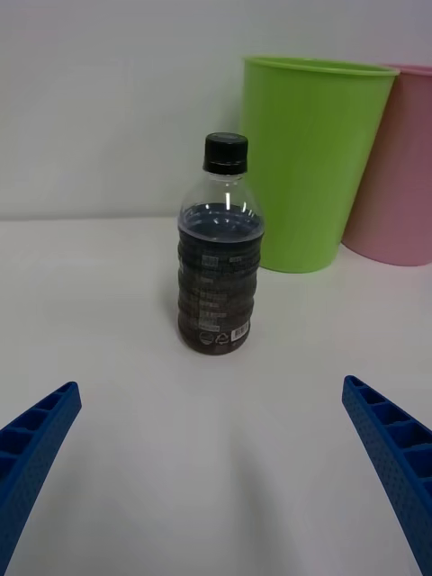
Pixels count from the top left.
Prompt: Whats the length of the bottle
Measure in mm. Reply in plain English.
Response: Best guess, 182 mm.

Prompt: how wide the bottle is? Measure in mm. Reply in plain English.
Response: Probably around 65 mm.

